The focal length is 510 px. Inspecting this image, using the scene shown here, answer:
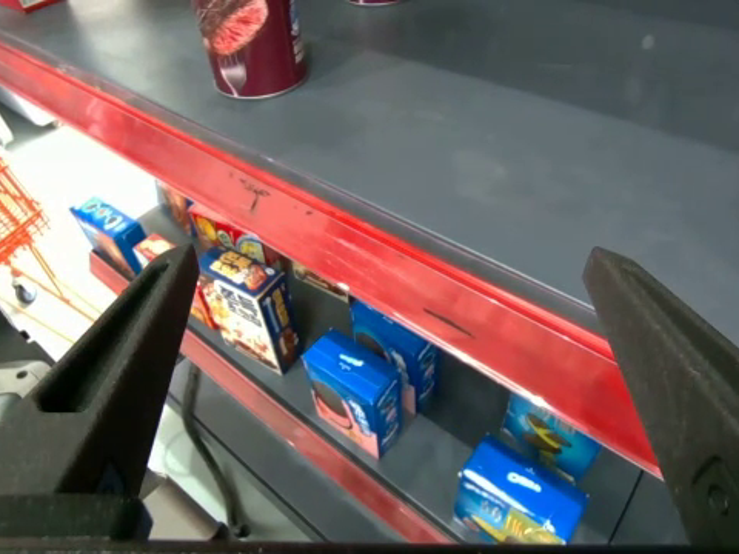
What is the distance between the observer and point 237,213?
0.318 m

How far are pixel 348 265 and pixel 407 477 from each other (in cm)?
39.2

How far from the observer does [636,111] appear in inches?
11.85

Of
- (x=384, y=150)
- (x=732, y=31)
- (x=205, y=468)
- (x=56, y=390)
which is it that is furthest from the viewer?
(x=205, y=468)

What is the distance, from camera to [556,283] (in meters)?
0.218

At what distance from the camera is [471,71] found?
35.3cm

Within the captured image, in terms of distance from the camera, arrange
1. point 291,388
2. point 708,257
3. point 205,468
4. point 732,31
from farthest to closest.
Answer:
point 205,468 → point 291,388 → point 732,31 → point 708,257

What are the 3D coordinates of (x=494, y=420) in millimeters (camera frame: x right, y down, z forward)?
(151, 174, 608)

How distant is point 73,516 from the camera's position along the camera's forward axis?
5.9 centimetres

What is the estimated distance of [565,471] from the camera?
21.85 inches

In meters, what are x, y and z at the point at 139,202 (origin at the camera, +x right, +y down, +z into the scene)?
(-0.400, -0.129, 0.858)

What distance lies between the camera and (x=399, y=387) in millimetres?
526

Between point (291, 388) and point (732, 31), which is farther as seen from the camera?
point (291, 388)

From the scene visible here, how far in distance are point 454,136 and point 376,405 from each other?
0.294 m

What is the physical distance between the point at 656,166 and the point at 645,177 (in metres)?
0.013

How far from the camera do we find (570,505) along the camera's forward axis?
0.433 meters

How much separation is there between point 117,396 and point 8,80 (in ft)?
1.784

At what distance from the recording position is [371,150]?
0.297 metres

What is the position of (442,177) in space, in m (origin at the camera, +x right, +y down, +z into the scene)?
(0.039, -0.054, 0.274)

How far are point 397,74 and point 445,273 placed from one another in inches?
7.47

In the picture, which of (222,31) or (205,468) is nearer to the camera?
(222,31)

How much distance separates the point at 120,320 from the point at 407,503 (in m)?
0.546

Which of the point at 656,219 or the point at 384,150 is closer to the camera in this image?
the point at 656,219
